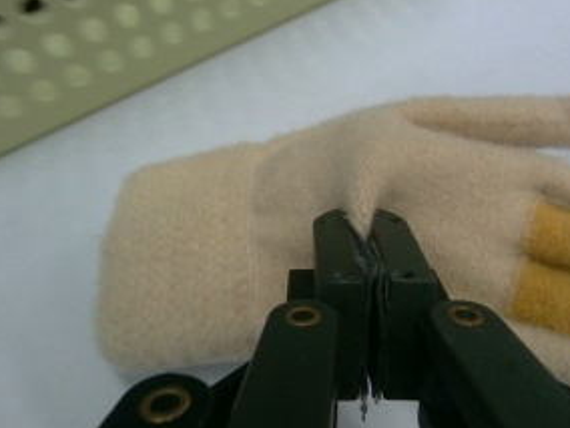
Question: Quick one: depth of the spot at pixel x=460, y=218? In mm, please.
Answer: About 135 mm.

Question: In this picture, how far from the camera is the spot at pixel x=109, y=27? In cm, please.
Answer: About 19.0 cm.

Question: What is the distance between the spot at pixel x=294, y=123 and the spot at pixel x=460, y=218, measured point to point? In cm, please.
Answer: About 9.0 cm.

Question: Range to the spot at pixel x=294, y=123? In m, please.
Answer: About 0.196 m.

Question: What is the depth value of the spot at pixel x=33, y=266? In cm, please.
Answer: About 17.4 cm.

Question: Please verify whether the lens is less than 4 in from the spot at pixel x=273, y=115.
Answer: No.

